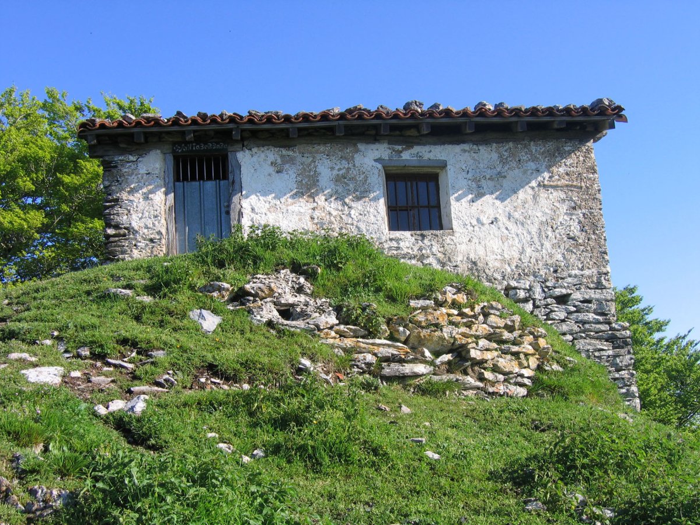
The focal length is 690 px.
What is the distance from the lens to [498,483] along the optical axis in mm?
5520

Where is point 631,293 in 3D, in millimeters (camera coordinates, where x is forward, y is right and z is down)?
(21394, 8739, 961)

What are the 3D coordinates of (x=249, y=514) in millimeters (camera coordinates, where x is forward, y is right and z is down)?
(4222, -615, 1546)

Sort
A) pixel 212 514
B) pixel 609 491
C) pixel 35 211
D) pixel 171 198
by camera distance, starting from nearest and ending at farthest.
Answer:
pixel 212 514 < pixel 609 491 < pixel 171 198 < pixel 35 211

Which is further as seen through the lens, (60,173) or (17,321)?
(60,173)

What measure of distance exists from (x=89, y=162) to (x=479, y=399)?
544 inches

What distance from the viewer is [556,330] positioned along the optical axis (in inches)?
413

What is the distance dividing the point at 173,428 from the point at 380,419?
2.00m

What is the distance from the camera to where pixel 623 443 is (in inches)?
218

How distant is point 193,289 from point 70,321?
1.67 meters

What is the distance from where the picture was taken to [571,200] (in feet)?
37.9

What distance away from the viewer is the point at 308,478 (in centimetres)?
536

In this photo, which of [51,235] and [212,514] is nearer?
[212,514]

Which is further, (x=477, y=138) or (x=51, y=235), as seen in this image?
(x=51, y=235)

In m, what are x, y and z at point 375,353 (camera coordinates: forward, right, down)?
(8.25, 0.31, 1.08)

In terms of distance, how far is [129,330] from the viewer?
7702mm

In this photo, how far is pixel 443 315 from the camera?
9.03 m

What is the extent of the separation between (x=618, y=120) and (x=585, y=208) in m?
1.60

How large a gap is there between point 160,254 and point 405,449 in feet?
20.9

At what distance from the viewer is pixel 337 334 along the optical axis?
8.51 metres

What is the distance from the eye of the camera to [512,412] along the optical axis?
7.53 m

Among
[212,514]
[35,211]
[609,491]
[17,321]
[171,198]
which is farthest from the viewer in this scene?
[35,211]

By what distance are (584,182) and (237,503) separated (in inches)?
361
